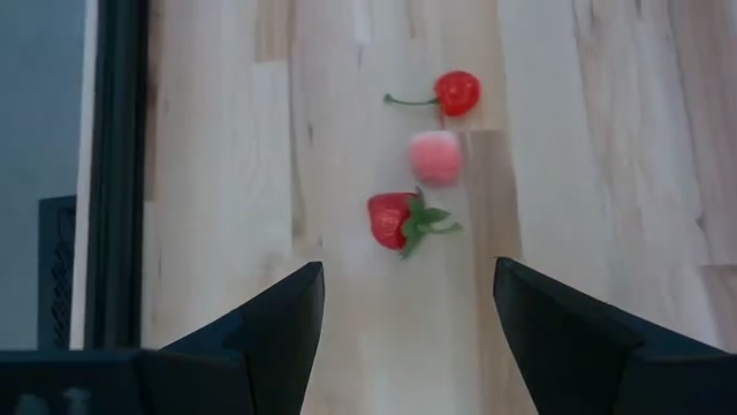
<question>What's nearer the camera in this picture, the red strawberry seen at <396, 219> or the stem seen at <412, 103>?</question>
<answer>The red strawberry is closest.</answer>
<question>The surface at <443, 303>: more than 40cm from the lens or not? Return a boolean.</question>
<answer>False</answer>
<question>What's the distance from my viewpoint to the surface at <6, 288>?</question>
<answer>Roughly 115.8cm.</answer>
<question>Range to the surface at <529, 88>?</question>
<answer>Maybe 21.9cm.</answer>
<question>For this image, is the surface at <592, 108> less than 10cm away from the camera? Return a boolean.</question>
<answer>False</answer>
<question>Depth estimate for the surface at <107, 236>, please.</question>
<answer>Maybe 21.7cm.</answer>
